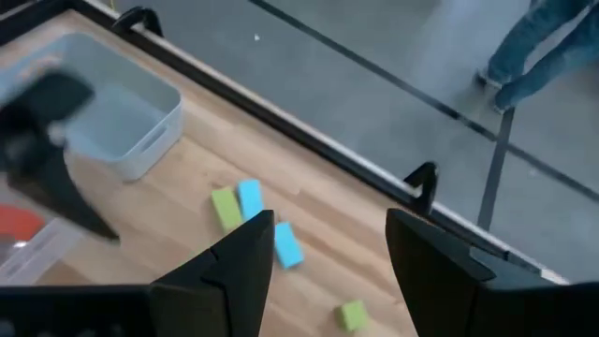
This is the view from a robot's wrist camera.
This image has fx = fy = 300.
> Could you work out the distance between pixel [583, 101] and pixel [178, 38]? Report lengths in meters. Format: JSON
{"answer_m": 2.873}
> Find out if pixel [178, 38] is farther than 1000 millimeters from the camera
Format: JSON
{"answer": true}
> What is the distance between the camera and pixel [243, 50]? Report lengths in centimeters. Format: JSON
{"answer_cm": 175.5}
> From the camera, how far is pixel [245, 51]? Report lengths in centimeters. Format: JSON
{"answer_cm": 175.5}
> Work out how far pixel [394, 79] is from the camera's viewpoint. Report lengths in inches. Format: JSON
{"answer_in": 75.9}
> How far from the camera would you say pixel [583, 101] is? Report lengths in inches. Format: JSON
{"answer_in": 89.1}
